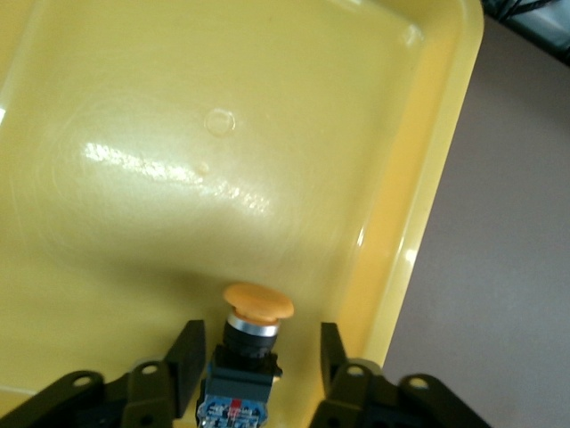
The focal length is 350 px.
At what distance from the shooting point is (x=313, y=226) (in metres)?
0.217

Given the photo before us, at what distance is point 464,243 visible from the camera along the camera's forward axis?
24.6 centimetres

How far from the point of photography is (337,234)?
0.221 meters

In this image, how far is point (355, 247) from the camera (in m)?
0.224

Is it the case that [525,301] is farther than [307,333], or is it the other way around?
[525,301]

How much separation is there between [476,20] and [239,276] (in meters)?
0.213

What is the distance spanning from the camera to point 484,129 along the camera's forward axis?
249 mm

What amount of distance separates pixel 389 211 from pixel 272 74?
0.111m

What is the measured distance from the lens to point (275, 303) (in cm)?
17.8

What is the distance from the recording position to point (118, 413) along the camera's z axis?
0.336 feet

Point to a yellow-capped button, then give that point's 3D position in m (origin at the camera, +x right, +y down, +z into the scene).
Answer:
(245,343), at (-0.021, 0.066, 0.176)

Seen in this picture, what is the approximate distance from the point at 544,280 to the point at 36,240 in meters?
0.344

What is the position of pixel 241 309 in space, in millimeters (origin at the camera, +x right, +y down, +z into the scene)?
(-23, 48, 174)

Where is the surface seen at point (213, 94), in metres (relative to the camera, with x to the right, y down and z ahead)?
(-0.043, -0.070, 0.201)

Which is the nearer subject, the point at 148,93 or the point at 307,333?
the point at 148,93

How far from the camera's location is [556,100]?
265 millimetres

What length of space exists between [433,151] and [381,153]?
33 millimetres

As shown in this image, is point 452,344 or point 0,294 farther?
point 452,344
